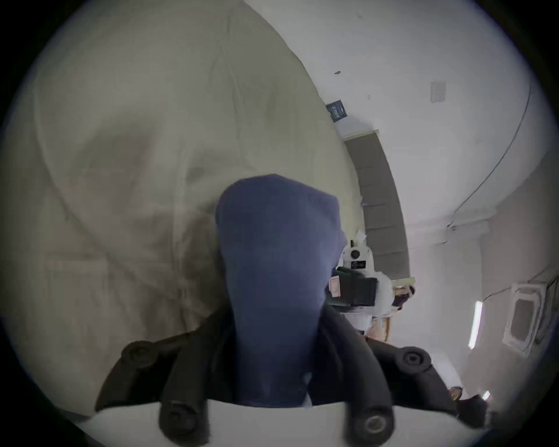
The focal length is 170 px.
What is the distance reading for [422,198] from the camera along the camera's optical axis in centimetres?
221.4

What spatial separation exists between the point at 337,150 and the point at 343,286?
0.670m

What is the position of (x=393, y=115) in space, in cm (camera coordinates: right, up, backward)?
(93.7, 89.4, -95.0)

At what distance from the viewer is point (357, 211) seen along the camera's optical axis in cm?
83.0

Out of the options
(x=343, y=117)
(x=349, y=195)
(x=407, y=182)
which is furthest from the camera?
(x=407, y=182)

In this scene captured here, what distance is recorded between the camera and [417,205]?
8.169 feet

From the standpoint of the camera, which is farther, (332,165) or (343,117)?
(343,117)

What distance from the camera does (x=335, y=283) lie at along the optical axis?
148mm

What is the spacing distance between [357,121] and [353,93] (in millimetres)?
278

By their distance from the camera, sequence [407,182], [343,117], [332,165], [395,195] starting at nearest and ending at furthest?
[332,165]
[395,195]
[343,117]
[407,182]

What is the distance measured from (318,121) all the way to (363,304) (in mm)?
533

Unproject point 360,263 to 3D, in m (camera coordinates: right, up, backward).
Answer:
(0.121, -0.059, -0.224)

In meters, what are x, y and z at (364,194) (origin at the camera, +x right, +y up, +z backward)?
(0.578, 0.205, -1.026)

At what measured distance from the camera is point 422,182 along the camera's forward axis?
1834 millimetres

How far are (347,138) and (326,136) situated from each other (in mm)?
896

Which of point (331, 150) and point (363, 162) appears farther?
point (363, 162)

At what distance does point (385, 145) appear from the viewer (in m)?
1.289

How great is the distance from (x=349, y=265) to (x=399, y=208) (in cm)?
95.9

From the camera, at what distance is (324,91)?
2.833ft

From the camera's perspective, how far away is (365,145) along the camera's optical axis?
43.80 inches

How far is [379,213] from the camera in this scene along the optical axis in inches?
37.32

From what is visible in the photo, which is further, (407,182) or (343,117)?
(407,182)

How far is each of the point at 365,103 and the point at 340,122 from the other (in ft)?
0.898
